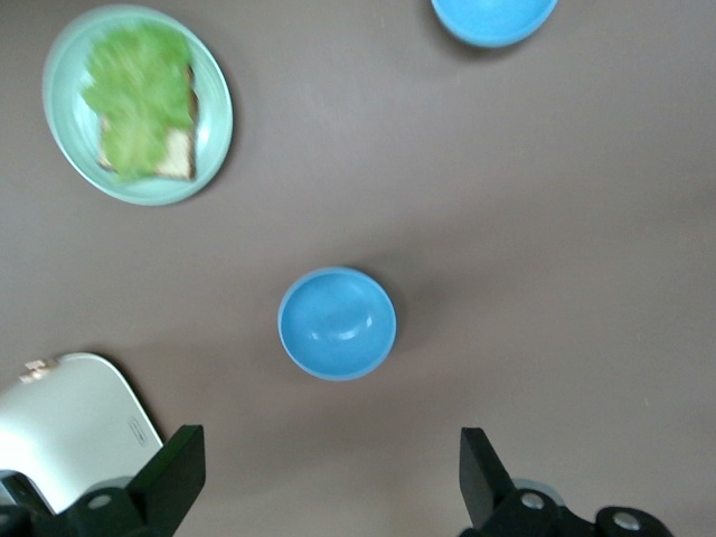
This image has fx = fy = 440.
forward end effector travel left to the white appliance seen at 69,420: 0.29 m
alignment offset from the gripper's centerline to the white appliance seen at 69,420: left 0.30 m / down 0.12 m
